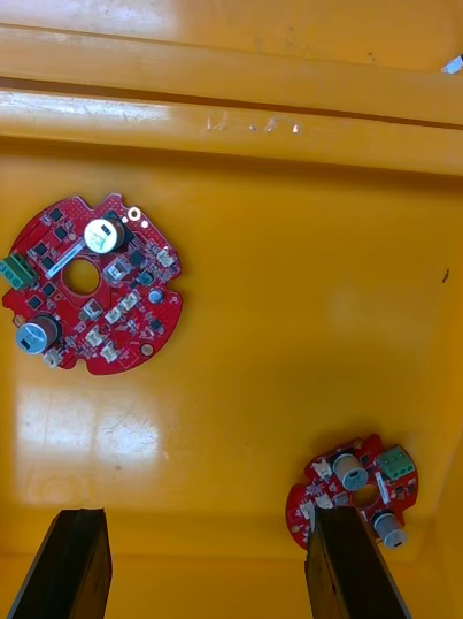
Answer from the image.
- So how far away from us is the spot at pixel 271,150 in this picture?
- 15.7 cm
- What distance is the round red circuit board at 92,283 from the camera at?
- 23.1 cm
- How far back from the lens is the spot at pixel 296,315?
- 25.0 cm
- What's the distance to the spot at pixel 188,528 from the camera position?
- 30.2 cm
- How much farther into the scene does the spot at pixel 331,345 lie than the spot at pixel 49,215?
- 4.1 cm
- Camera-to-spot at pixel 208,483 range?
- 28.9 cm
- Tell me the distance from the camera to the spot at pixel 238,361.
- 25.8 cm
